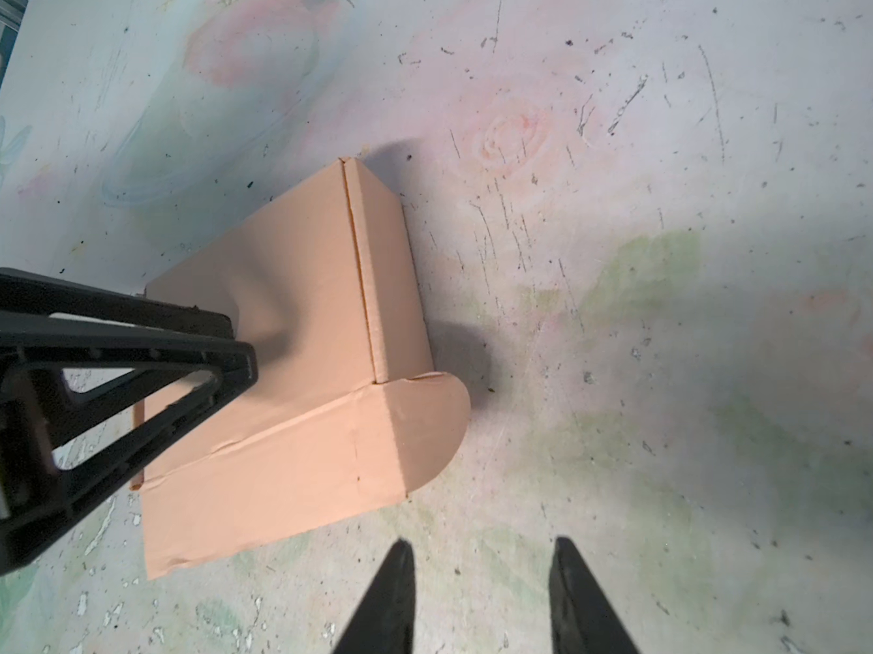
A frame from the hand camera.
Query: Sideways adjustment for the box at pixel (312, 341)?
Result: Centering the tool tip on the box calls for a sideways translation of 6.5 cm left.
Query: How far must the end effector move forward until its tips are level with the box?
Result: Ignoring sideways offset, the box is ahead of the fingertips along the gripper's axis by 9.7 cm.
